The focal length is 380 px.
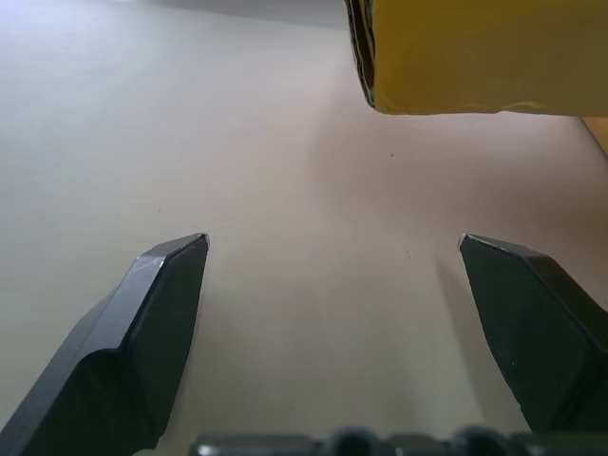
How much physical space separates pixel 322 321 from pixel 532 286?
53mm

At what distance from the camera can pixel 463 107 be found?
88 millimetres

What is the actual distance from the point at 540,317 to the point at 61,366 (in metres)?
0.083

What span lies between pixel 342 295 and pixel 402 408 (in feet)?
0.109

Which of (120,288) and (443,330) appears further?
(443,330)

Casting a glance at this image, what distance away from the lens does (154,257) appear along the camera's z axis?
76 mm

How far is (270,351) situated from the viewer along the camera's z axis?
97 mm

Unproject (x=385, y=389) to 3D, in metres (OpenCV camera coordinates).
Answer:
(0.021, 0.040, 0.094)

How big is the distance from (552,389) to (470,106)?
62mm

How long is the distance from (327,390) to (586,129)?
0.584ft

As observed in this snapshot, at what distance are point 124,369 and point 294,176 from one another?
9.5 cm

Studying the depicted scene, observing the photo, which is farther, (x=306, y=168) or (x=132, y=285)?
(x=306, y=168)

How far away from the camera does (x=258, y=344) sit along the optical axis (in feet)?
0.321

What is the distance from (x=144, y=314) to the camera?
6.5cm

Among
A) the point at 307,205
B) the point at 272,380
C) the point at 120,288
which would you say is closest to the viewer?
the point at 120,288

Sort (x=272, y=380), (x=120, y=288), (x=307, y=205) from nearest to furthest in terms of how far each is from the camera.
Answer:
(x=120, y=288) → (x=272, y=380) → (x=307, y=205)

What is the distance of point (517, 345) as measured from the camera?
77 mm

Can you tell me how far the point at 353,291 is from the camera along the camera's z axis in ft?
0.364

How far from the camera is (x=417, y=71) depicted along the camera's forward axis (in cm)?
8.4

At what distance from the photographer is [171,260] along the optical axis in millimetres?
76

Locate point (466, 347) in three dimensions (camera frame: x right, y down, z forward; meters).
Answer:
(0.045, 0.032, 0.102)

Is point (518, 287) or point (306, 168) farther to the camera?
point (306, 168)

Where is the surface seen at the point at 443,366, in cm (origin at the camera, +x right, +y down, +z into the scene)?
(3.7, 3.6, 9.8)
